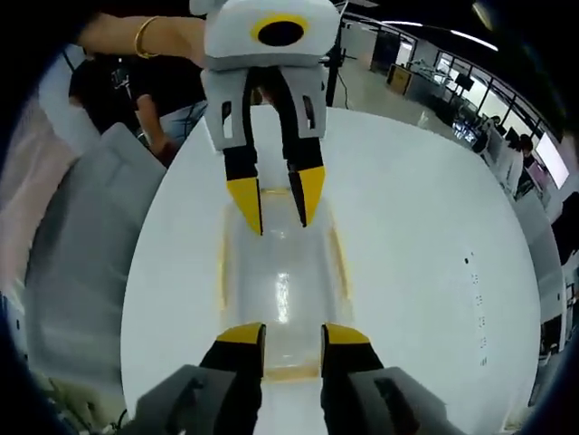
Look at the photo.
> What's the distance between the surface at (x=389, y=135) and the container at (x=282, y=272)? [inches]
18.5 in.
> Estimate depth: the container at (x=282, y=272). [inches]
9.2 in.
> Order the surface at (x=314, y=278) and the surface at (x=240, y=123) by distance to the camera: which is closest?
The surface at (x=240, y=123).
> Estimate how far the surface at (x=240, y=123) lies from the surface at (x=284, y=176) in the physical scene. [inches]
8.2 in.
> Camera distance of the surface at (x=389, y=135)? [inches]
16.9 in.
> What's the distance from my viewpoint to the surface at (x=269, y=134)? [inches]
15.1 in.
